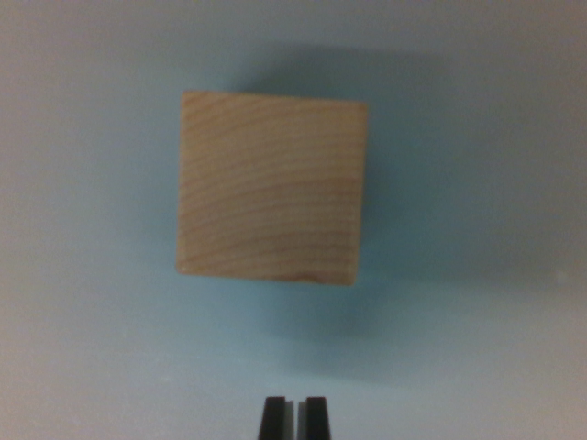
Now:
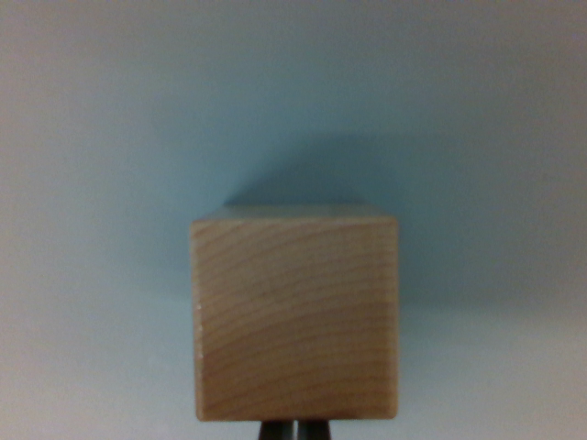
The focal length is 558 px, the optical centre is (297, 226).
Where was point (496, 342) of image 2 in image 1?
[462, 117]
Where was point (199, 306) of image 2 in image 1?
moved
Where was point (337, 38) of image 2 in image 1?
out of view
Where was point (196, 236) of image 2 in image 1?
moved
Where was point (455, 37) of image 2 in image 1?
out of view
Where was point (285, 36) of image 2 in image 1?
out of view
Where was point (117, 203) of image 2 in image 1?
out of view
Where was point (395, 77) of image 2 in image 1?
out of view
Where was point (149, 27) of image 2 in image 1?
out of view
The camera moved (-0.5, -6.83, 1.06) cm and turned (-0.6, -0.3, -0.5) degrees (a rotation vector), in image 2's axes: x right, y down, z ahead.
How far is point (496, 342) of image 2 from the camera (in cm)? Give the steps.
Match in image 1: (462, 117)
Lens distortion: small
With the camera's turn undone = (462, 117) rotated by (0.6, 0.3, 0.5) degrees = (467, 112)
Disparity in y = 112 - 342 = -230 px
Pixels from centre = 112 - 226 = -114 px
Depth = (focal length × move down - pixels from centre × move ahead) / disparity = (558 × (-6.83) - (-114) × 1.06) / (-230) = (-3811.14 - (-120.84)) / (-230) = -3690.3 / (-230) = 16.0 cm
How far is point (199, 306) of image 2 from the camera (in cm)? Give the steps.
Match in image 1: it moved, so can't triangulate
Estimated depth ≈ 11.4 cm
